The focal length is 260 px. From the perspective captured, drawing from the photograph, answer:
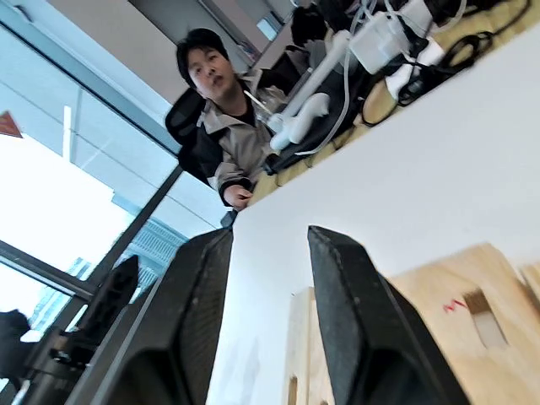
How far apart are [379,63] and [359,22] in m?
0.093

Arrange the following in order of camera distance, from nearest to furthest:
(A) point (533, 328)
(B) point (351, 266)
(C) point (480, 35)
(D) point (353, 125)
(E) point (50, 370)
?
(B) point (351, 266), (A) point (533, 328), (E) point (50, 370), (C) point (480, 35), (D) point (353, 125)

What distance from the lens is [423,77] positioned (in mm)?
400

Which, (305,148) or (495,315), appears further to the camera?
(305,148)

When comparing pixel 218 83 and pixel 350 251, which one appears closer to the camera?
pixel 350 251

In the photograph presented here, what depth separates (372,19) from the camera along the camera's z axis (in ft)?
1.593

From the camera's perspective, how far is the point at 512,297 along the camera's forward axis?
15.6 centimetres

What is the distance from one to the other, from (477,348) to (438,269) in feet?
0.195

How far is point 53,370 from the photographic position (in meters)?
0.194

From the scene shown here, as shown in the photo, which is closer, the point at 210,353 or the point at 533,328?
the point at 210,353

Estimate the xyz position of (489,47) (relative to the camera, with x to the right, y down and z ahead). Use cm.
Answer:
(31.3, -24.2, 35.9)

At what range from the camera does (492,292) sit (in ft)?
0.540

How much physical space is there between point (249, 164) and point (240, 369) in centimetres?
81.8

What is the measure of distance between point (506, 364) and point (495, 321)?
0.99 inches

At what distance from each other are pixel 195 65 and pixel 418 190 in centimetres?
94.7

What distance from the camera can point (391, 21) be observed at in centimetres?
45.9

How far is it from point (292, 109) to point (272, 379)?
62.6 centimetres

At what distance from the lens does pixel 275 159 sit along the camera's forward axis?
30.26 inches

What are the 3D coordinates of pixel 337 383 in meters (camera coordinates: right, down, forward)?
(0.018, 0.043, 0.067)

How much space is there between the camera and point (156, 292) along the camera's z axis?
0.062 m

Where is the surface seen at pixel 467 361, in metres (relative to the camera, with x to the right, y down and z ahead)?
(0.119, 0.087, 0.154)

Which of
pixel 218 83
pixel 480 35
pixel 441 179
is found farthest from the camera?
pixel 218 83

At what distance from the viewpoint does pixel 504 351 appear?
144mm
